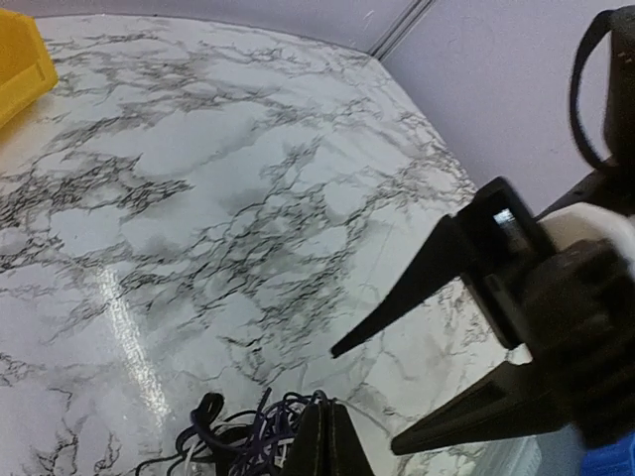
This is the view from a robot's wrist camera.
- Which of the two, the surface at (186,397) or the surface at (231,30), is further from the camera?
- The surface at (231,30).
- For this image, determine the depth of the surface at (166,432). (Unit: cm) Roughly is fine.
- ~17 cm.
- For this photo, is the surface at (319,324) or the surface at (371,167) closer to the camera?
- The surface at (319,324).
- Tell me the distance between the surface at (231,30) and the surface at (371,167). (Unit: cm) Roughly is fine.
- ~32 cm.
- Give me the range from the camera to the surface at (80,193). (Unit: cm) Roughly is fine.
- ~21 cm.
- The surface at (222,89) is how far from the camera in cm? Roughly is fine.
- ~36 cm.
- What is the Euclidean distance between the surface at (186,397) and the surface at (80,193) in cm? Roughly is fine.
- ~17 cm.
